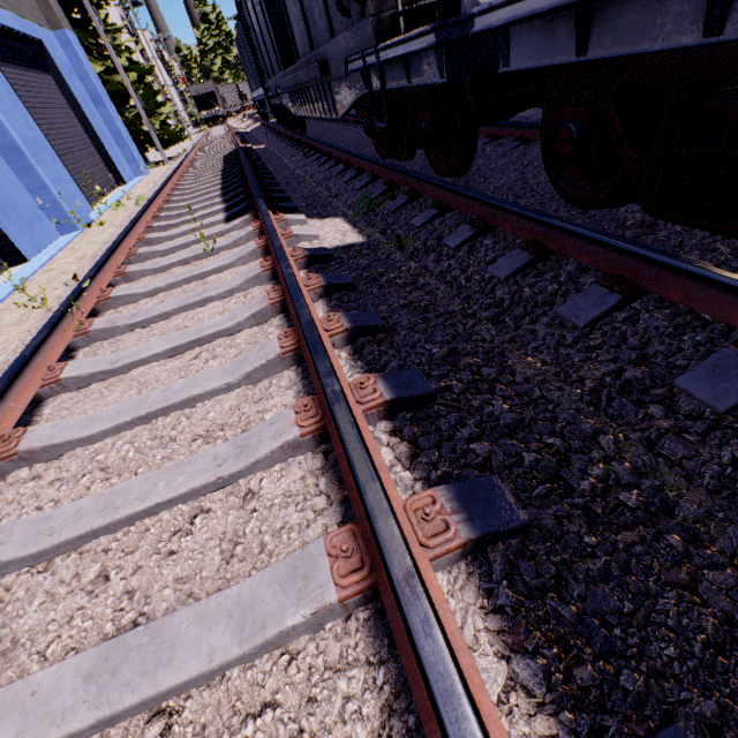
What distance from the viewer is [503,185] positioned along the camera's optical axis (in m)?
4.18

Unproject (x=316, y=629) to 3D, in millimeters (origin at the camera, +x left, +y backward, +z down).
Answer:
(176, -1234, 870)

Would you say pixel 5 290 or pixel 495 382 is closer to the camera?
pixel 495 382

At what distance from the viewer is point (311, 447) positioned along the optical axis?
6.01 ft

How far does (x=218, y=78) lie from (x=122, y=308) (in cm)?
8742

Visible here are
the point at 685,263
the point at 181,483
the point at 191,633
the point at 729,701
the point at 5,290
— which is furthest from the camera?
the point at 5,290

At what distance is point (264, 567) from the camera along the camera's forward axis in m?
1.44

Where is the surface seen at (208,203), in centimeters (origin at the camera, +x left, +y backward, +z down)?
(311, -712, -320)

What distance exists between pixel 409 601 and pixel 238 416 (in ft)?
5.07

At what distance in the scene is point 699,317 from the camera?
6.25 ft

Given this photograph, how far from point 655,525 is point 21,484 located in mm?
3161

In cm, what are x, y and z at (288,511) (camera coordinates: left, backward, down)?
(35, -160, 62)

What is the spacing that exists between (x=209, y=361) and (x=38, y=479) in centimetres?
118

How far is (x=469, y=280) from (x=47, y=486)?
3056mm

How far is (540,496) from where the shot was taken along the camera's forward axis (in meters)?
1.44

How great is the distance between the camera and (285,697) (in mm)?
1118

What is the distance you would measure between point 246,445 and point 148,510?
52cm

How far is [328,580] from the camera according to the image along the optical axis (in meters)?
1.22

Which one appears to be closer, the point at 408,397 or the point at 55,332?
the point at 408,397

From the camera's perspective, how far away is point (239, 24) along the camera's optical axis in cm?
1630

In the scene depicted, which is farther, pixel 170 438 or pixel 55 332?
pixel 55 332

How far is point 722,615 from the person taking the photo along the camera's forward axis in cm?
108

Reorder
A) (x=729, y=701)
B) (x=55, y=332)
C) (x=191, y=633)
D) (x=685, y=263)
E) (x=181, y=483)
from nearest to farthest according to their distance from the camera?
(x=729, y=701) < (x=191, y=633) < (x=181, y=483) < (x=685, y=263) < (x=55, y=332)
